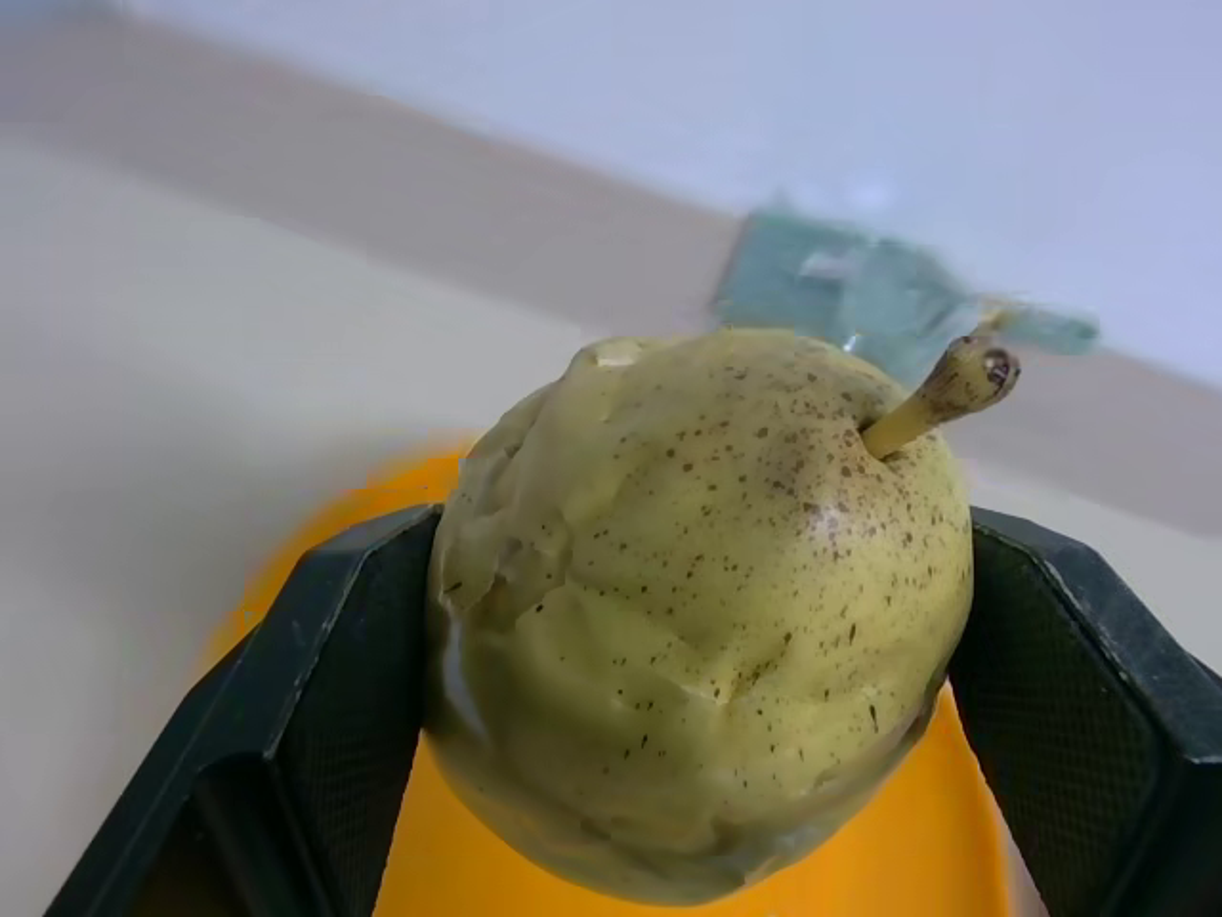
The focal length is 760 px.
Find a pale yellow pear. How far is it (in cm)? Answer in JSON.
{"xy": [695, 602], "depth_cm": 6.5}
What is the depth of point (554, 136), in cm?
47.4
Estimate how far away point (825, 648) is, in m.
0.066
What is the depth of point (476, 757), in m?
0.078
